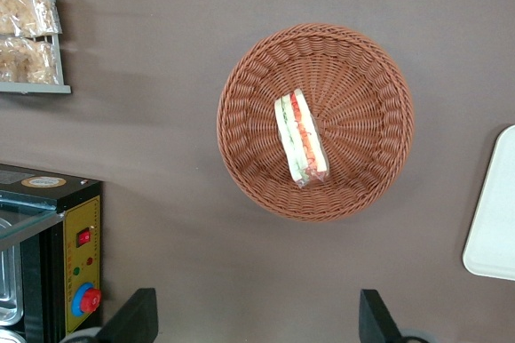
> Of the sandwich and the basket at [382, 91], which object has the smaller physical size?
sandwich
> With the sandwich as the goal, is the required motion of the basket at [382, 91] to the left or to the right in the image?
left
